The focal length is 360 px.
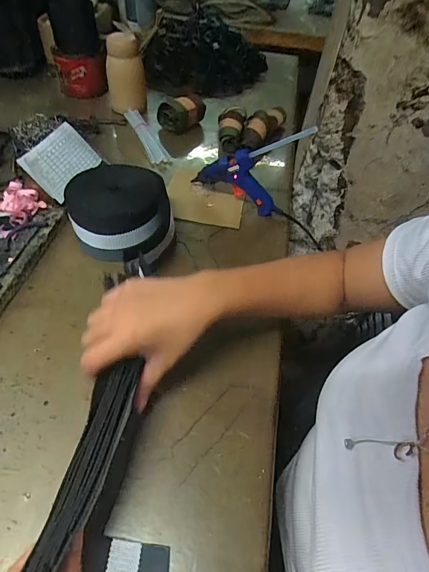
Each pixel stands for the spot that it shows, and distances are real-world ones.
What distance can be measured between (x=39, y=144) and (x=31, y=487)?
1.318 ft

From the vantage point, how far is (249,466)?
0.34 meters

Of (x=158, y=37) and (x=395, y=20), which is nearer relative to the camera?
(x=395, y=20)

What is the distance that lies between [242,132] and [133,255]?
1.265 ft

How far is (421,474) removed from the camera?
20.5 centimetres

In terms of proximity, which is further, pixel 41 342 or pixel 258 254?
pixel 258 254

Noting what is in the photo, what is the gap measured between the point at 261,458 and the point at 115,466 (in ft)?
0.46

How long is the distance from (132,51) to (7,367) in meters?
0.66

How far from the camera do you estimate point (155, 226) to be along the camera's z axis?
480mm

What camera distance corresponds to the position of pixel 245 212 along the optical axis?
0.58m

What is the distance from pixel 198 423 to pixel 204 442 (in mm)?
19

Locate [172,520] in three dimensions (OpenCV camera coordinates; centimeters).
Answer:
(-3.6, 20.5, 31.3)

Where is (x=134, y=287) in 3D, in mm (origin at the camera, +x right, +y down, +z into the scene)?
(-74, 1, 331)

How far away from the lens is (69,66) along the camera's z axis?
0.79 metres

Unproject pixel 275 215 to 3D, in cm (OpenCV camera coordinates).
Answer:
(9.8, -11.4, 57.5)

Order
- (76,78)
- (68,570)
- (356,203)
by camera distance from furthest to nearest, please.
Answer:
1. (76,78)
2. (356,203)
3. (68,570)

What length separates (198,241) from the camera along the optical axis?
534mm

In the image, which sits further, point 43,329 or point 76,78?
point 76,78

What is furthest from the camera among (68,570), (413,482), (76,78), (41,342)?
(76,78)

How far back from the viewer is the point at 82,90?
832 millimetres

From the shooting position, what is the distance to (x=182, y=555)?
30.0 cm

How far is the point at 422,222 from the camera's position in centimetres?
31.7

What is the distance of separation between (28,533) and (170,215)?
1.226 feet
